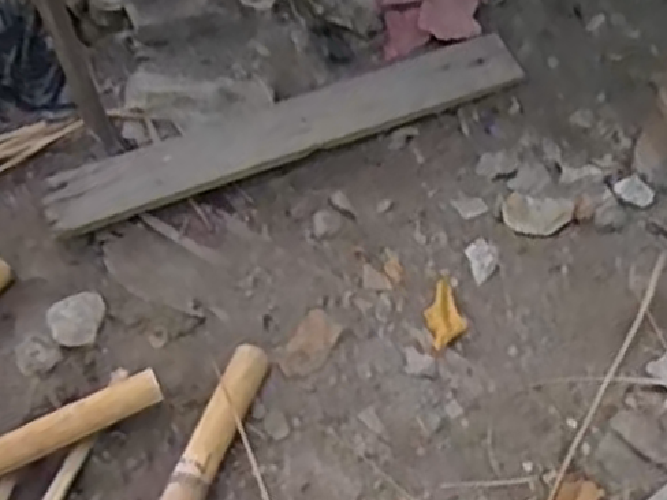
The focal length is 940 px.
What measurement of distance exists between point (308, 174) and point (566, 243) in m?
0.310

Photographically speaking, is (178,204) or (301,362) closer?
(301,362)

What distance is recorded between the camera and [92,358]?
1.008m

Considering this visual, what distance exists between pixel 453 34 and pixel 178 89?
36.2cm

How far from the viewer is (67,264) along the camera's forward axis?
1.102 meters

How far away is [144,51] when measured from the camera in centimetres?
128.1

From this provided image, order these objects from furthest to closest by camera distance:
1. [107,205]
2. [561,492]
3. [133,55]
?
[133,55]
[107,205]
[561,492]

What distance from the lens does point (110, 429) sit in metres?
0.955

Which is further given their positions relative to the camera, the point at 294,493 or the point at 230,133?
the point at 230,133

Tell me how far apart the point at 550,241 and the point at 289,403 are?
342 millimetres

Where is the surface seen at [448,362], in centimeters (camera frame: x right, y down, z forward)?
(11.8, 11.5, 97.0)

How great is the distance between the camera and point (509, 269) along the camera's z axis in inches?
40.60

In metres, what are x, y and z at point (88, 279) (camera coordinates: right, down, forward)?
(-0.284, 0.034, 1.079)

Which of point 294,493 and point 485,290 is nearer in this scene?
point 294,493

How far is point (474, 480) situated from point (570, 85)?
516 mm

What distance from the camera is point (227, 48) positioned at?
124.9 cm

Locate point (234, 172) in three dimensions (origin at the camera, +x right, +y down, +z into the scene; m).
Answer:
(-0.119, -0.093, 1.131)

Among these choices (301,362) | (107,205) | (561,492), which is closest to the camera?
(561,492)

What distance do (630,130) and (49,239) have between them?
0.689 metres

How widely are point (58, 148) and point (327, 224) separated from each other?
1.249 ft

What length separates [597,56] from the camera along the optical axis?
118.4 centimetres

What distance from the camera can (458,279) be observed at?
103.1cm

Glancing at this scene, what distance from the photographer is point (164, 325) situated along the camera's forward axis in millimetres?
1021
